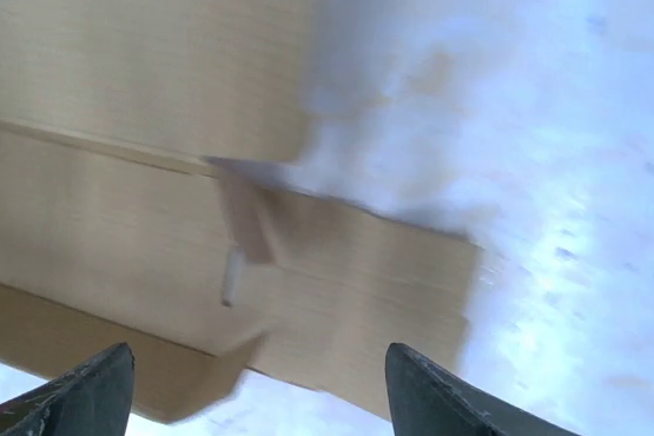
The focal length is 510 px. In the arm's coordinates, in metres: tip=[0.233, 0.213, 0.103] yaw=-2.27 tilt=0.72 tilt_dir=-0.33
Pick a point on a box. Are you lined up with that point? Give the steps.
Box: pixel (58, 236)
Where the gripper would land, going straight down: (321, 287)
Error right in the picture: about -0.141 m
Error up in the picture: about 0.019 m
Picture right, in the arm's axes = (cos(yaw), sin(yaw)) = (cos(-2.27), sin(-2.27)) = (-0.644, -0.765)
Picture up, in the arm's axes = (-sin(yaw), cos(yaw)) = (0.765, -0.644)
Move = error right * picture right + error up * picture up = -0.141 * (-0.644, -0.765) + 0.019 * (0.765, -0.644) = (0.105, 0.096) m
Goal = tip + move = (0.233, 0.213) + (0.105, 0.096) = (0.338, 0.309) m
Distance to move = sqrt(0.105^2 + 0.096^2) = 0.142 m
Lined up (within 0.02 m)? 0.142 >= 0.02, so no
